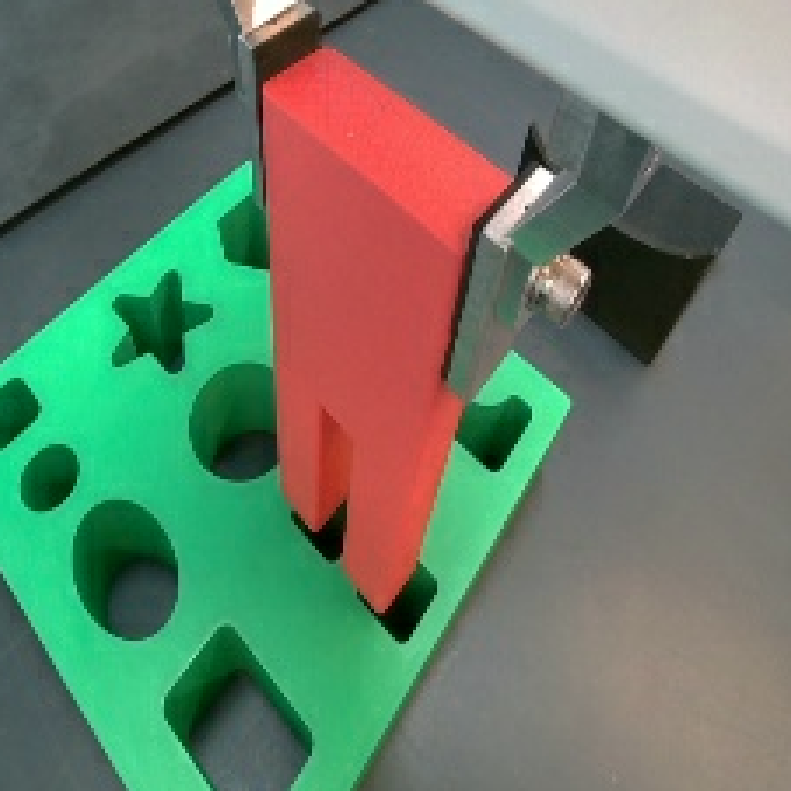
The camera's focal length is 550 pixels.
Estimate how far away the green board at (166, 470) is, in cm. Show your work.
True size ≈ 23.3 cm
Edges: (8, 361), (428, 652)
Size in the image = √((428 − 8)² + (652 − 361)²) = 511 px
Depth = focal length × true size ÷ size in the image = 550 × 23.3 ÷ 511 = 25.1 cm
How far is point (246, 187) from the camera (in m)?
0.347
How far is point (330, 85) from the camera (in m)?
0.134
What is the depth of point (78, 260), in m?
0.384
